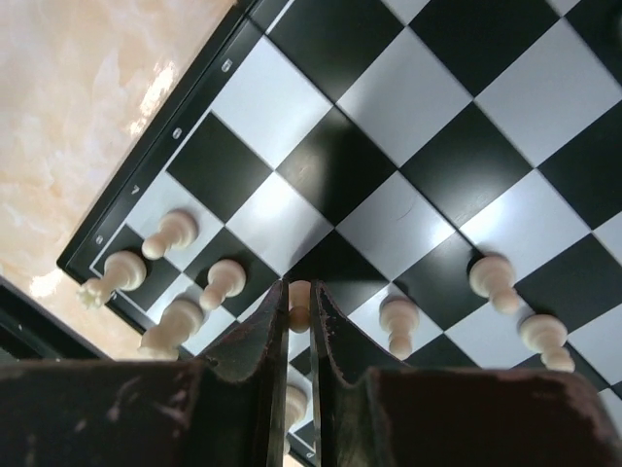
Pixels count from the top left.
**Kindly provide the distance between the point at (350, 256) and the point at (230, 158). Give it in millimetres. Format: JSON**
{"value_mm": 59}

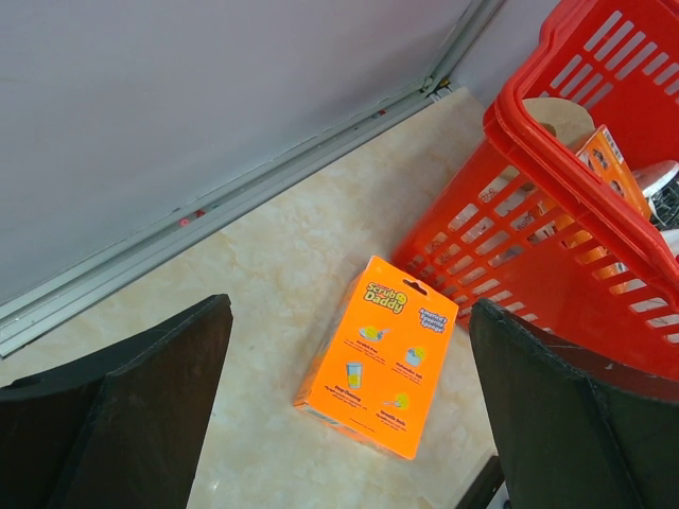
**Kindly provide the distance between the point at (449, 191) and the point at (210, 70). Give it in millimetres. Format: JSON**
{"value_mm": 200}

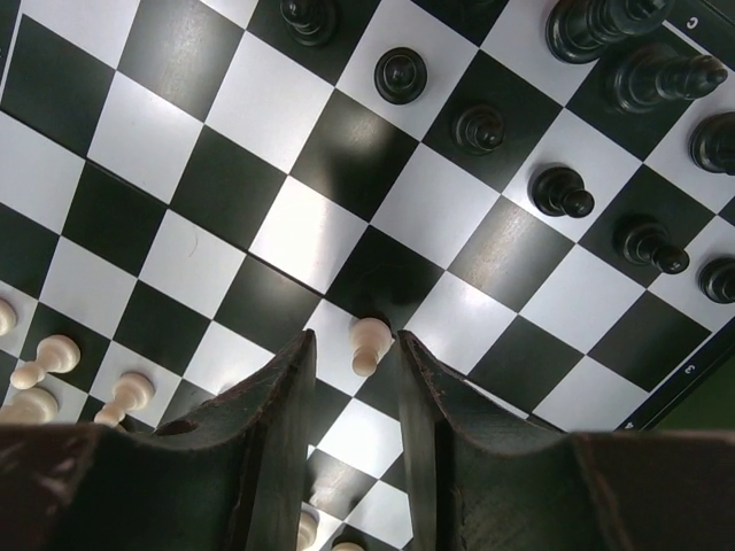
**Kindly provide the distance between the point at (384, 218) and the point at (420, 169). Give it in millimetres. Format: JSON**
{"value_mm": 20}

